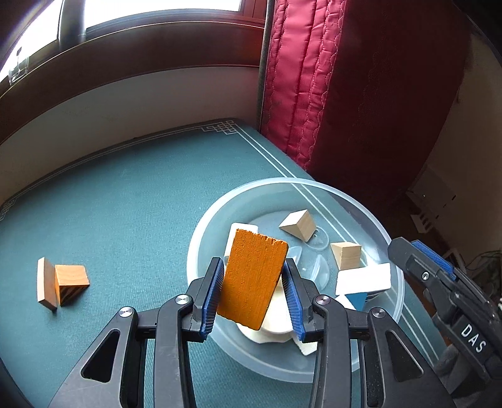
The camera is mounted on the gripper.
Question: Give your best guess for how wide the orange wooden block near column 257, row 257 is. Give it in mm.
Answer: Approx. 28 millimeters.

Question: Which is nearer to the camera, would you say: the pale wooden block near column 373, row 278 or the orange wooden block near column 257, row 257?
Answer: The orange wooden block.

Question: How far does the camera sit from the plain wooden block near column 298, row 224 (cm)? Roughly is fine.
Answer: Approx. 21 centimeters.

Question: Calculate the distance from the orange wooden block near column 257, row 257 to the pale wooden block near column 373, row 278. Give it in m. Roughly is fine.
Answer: Approx. 0.14 meters.

